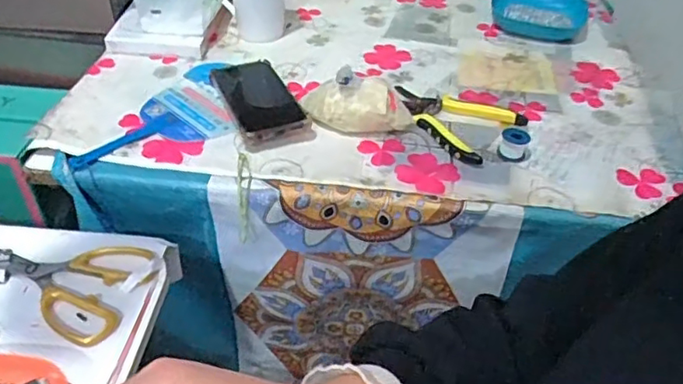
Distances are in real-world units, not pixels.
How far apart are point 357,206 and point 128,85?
0.342 metres

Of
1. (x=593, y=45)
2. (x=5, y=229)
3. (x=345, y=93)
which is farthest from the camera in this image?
(x=593, y=45)

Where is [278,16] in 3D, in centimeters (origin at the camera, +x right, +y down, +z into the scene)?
(-9.0, -25.3, 85.0)

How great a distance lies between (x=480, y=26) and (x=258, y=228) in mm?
479

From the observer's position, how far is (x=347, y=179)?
612 millimetres

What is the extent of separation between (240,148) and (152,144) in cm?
9.7

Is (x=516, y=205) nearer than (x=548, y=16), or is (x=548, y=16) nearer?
(x=516, y=205)

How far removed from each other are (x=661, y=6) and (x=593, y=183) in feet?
3.394

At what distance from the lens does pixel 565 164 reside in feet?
2.142

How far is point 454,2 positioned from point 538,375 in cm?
75.0

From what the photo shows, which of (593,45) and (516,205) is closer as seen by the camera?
(516,205)

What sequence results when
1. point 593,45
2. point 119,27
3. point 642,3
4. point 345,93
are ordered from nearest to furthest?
point 345,93
point 119,27
point 593,45
point 642,3

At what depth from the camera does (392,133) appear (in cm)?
66.6

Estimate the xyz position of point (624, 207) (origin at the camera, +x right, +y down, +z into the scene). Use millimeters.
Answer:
(283, 15, 597)

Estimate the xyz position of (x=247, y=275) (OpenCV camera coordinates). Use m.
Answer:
(-0.111, 0.099, 0.694)

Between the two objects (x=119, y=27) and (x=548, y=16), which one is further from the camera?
(x=548, y=16)

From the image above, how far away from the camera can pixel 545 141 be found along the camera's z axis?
0.676 metres

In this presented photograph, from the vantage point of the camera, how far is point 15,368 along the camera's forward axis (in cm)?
44.0

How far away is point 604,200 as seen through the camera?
0.606m

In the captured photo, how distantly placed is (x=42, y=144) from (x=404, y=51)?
470 mm

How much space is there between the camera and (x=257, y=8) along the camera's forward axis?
81.0 centimetres

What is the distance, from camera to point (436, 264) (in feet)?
2.156

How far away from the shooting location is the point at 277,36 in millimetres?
859
